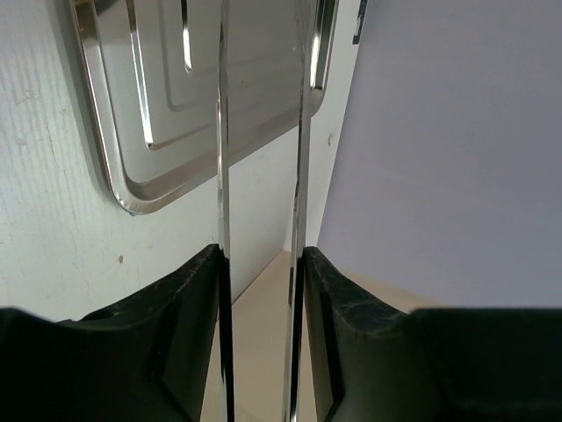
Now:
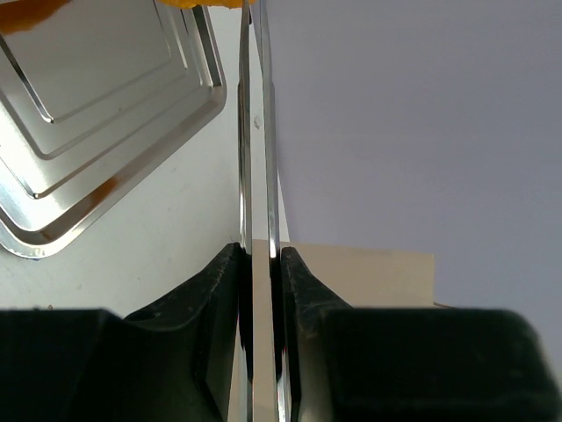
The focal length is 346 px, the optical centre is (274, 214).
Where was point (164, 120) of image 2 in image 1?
[270, 108]
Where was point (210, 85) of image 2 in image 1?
[311, 86]
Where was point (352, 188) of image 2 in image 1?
[399, 229]
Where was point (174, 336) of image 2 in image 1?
on the gripper
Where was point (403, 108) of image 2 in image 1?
[481, 165]
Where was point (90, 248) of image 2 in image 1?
[173, 218]
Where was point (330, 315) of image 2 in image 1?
on the gripper
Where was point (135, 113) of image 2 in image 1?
[252, 92]
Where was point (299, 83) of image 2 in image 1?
[383, 111]
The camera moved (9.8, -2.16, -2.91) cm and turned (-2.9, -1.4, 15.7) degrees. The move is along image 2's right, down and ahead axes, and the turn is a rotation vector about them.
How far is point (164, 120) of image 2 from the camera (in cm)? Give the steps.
In image 1: (270, 108)
Lens distortion: small
Without the rotation = (270, 108) rotated by (2.9, 1.4, -15.7) degrees = (247, 93)
Shift in x = 247 − 164 = 83 px
Pixels from centre = 247 − 274 = -27 px
Depth = (focal length × move right − pixels from centre × move ahead) / shift = (346 × 9.8 − (-27) × (-2.91)) / 83 = (3390.8 − 78.57) / 83 = 3312.23 / 83 = 39.9 cm
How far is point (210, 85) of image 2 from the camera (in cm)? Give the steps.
In image 1: (311, 86)
Lens distortion: small
Without the rotation = (311, 86) rotated by (2.9, 1.4, -15.7) degrees = (281, 59)
Shift in x = 281 − 210 = 71 px
Pixels from centre = 281 − 274 = 7 px
Depth = (focal length × move right − pixels from centre × move ahead) / shift = (346 × 9.8 − 7 × (-2.91)) / 71 = (3390.8 − (-20.37)) / 71 = 3411.17 / 71 = 48.0 cm
